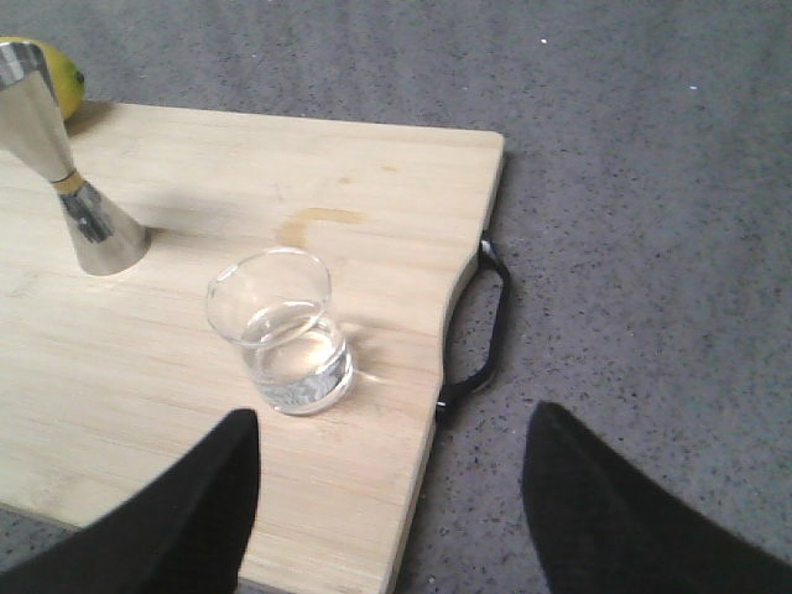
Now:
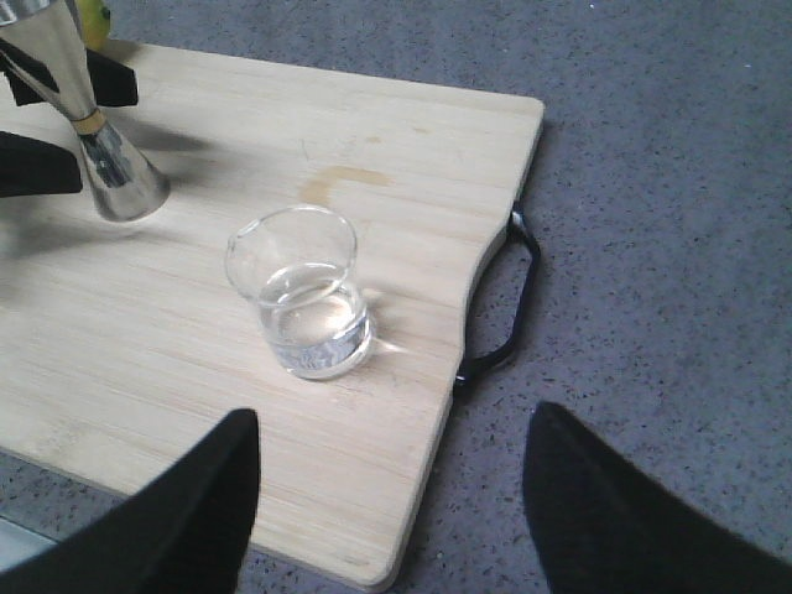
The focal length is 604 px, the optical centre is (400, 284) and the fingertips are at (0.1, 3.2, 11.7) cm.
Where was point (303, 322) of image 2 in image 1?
[285, 359]
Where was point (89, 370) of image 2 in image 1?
[79, 421]
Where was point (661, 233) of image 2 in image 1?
[624, 251]
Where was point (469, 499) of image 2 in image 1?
[457, 522]
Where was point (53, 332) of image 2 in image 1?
[43, 386]
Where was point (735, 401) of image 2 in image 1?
[706, 409]
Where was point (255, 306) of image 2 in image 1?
[237, 347]
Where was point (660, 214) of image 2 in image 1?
[621, 234]
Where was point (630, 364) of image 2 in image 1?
[603, 379]
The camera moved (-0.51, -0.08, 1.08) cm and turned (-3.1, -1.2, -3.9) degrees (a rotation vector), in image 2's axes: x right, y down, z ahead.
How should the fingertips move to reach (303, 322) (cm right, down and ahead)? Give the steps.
Match in image 1: (285, 359)
Lens distortion: small
Corrected for the turn = (285, 359) rotated by (3.1, 1.2, 3.9) degrees = (295, 318)
Shift in x = 295 - 303 = -8 px, too small to triangulate
Depth ≈ 23.6 cm
Right of the camera = (x - centre x) * depth / focal length = (303 - 400) * 23.6 / 604 = -3.8 cm
Down from the camera = (y - centre y) * depth / focal length = (322 - 284) * 23.6 / 604 = 1.5 cm
Offset = (right, down, depth) - fingertips = (-3.8, 1.5, 23.6) - (0.1, 3.2, 11.7) = (-3.9, -1.7, 11.9) cm
Is that point where the fingertips would close? no
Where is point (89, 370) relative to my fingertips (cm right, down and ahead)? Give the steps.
Match in image 1: (79, 421)
Lens distortion: small
Corrected for the turn = (79, 421) rotated by (3.1, 1.2, 3.9) degrees = (91, 365)
Shift in y = 365 - 370 = -5 px, too small to triangulate
Depth ≈ 27.4 cm
Right of the camera ≈ -13.9 cm
Down from the camera ≈ 3.9 cm
Offset = (right, down, depth) - fingertips = (-13.9, 3.9, 27.4) - (0.1, 3.2, 11.7) = (-14.0, 0.7, 15.7) cm
Is that point where the fingertips would close? no
